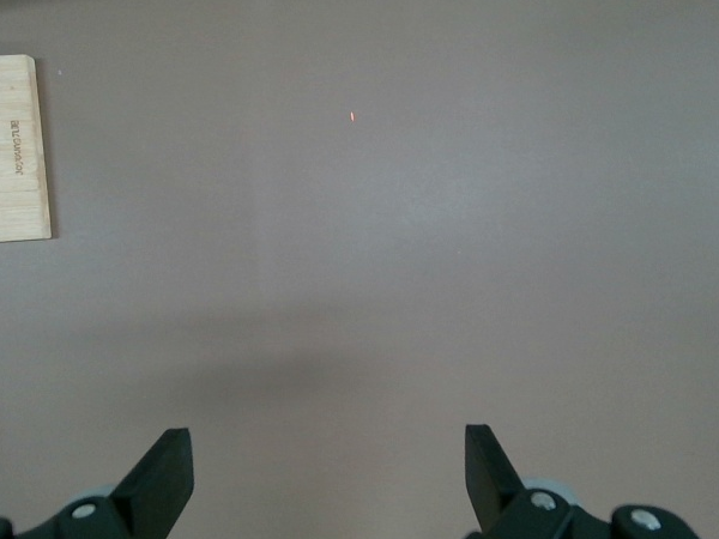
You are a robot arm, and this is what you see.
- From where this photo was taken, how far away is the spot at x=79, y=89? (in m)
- 0.605 metres
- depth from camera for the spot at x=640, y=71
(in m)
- 0.607 metres
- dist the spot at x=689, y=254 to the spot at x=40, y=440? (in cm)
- 92.7 centimetres
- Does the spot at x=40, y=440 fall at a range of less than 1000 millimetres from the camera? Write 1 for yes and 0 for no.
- 1
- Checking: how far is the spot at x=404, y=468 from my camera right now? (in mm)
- 643 millimetres
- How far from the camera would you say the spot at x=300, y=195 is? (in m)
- 0.617 metres
